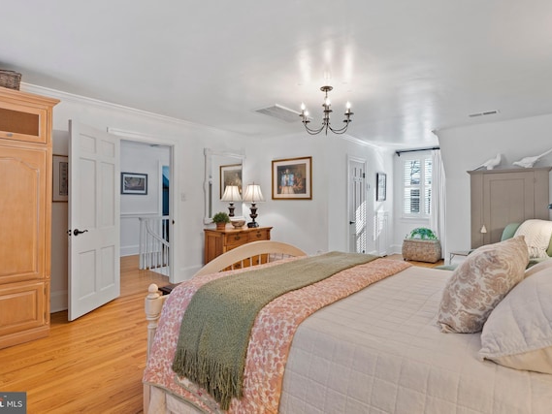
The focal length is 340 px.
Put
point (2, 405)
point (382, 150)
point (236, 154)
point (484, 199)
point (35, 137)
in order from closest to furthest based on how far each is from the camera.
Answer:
point (2, 405)
point (35, 137)
point (484, 199)
point (236, 154)
point (382, 150)

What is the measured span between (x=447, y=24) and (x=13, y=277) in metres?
3.71

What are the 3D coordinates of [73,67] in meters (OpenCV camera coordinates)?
(-1.71, -1.18, 2.80)

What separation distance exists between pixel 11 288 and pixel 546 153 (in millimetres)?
5898

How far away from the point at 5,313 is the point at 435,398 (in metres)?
3.12

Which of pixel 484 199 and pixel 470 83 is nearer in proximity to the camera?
pixel 470 83

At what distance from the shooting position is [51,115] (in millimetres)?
2903

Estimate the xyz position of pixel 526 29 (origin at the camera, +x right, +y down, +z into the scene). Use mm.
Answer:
(1638, -1162, 2231)

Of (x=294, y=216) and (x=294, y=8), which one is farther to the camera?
(x=294, y=216)

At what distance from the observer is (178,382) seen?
158 cm

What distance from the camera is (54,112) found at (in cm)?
346

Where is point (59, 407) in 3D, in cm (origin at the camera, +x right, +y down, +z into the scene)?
(-124, 115, 191)

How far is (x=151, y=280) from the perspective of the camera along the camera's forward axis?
193 inches

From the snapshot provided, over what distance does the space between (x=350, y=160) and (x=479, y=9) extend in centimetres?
400

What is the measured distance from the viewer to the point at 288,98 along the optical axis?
3.65 metres

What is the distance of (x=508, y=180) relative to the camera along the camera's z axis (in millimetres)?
4355

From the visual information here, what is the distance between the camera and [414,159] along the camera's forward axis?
7214 millimetres

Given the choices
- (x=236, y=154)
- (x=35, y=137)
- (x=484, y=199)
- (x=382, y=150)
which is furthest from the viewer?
(x=382, y=150)

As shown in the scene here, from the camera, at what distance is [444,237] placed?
649 centimetres

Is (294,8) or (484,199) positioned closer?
(294,8)

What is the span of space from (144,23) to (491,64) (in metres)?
2.70

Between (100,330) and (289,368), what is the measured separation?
247 centimetres

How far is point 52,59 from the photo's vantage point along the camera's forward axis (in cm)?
265
